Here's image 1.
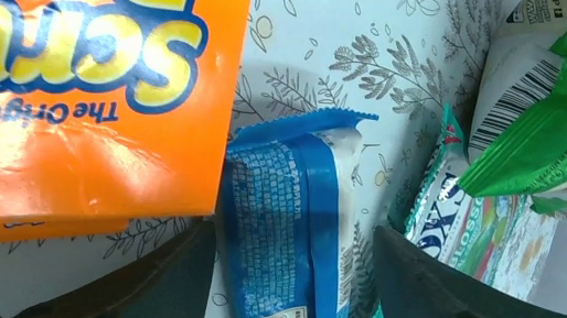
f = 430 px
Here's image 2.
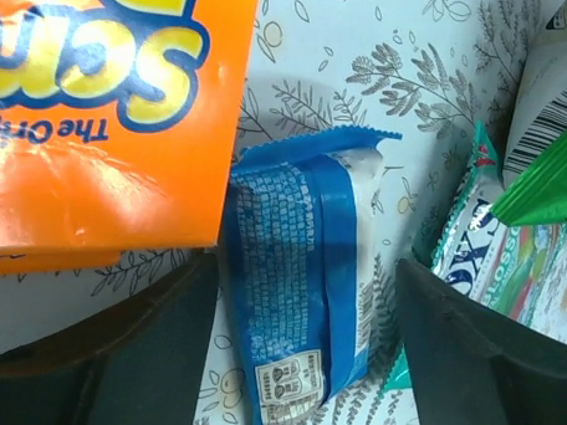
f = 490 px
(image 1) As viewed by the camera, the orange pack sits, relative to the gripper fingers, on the left.
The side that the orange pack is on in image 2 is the left.
